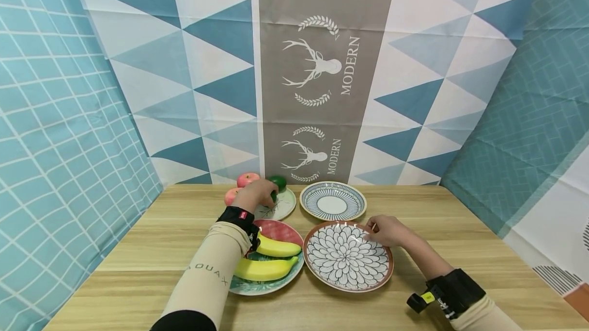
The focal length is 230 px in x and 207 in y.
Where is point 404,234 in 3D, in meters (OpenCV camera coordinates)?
(0.222, 0.155, 0.447)

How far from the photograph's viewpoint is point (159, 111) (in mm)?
647

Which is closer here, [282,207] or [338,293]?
[338,293]

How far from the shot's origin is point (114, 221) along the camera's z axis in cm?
58.8

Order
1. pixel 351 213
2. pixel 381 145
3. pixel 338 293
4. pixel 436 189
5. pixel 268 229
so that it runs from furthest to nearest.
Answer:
1. pixel 436 189
2. pixel 381 145
3. pixel 351 213
4. pixel 268 229
5. pixel 338 293

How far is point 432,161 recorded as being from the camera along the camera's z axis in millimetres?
759

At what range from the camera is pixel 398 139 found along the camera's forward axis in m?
0.71

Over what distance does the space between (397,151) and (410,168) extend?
105mm

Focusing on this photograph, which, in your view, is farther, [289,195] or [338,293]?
[289,195]

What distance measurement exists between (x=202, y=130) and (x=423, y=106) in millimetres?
654

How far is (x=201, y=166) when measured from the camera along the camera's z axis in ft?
2.90

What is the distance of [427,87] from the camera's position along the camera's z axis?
60.3 centimetres

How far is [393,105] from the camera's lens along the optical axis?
0.64m

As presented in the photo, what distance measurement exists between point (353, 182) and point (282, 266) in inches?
17.71

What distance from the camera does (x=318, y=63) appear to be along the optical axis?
1.906 feet

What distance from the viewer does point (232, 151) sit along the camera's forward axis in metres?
0.74

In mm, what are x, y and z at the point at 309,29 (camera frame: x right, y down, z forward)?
(36, -362, 538)

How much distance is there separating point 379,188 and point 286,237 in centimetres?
41.2

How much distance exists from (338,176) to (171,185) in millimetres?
582

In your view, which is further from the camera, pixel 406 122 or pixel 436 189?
pixel 436 189

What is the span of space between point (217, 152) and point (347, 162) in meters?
0.43

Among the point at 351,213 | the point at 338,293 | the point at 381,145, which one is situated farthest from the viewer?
the point at 381,145

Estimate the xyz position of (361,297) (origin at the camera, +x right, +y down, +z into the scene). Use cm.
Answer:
(13.7, 29.8, 45.3)
